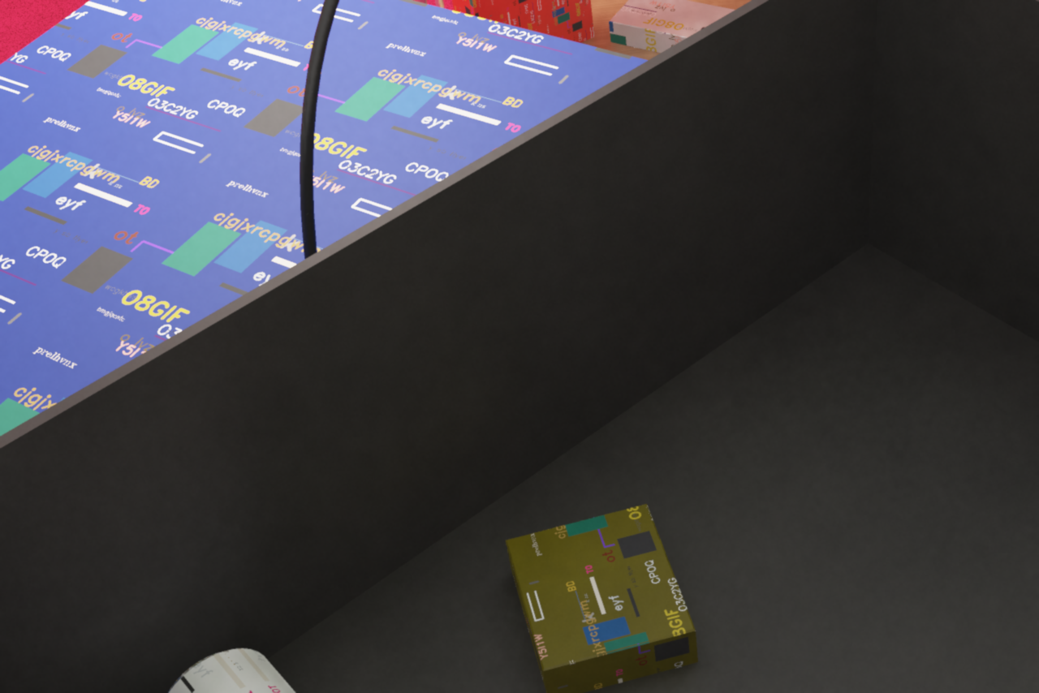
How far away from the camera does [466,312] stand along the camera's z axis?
779 mm

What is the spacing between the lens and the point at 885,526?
82.6 centimetres

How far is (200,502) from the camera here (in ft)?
2.382

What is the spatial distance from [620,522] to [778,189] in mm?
222

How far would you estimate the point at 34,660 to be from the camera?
70.9 cm

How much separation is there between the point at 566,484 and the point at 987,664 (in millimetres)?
244

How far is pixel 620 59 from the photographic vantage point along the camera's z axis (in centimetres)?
117.9

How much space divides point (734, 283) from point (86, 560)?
40.9 centimetres

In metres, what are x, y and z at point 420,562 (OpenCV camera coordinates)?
(-0.054, 0.117, 0.847)

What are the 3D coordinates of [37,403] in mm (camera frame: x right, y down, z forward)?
(-303, 36, 982)

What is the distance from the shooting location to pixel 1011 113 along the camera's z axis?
0.832 m

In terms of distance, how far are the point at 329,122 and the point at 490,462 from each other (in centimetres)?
40.9

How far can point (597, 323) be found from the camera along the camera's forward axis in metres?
0.851

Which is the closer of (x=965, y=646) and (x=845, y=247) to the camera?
(x=965, y=646)

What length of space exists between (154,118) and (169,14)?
0.504ft

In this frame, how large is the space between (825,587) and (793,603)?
0.019 metres

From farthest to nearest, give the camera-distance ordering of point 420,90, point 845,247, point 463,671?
1. point 420,90
2. point 845,247
3. point 463,671

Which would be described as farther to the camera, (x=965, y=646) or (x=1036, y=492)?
(x=1036, y=492)

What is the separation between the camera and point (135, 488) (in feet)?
2.283

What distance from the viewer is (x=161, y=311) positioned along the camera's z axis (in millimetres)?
1032

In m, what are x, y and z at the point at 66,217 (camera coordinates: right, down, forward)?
(-0.324, -0.092, 1.121)

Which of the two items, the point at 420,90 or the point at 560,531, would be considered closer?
the point at 560,531

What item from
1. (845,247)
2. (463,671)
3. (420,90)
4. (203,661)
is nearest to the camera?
(203,661)
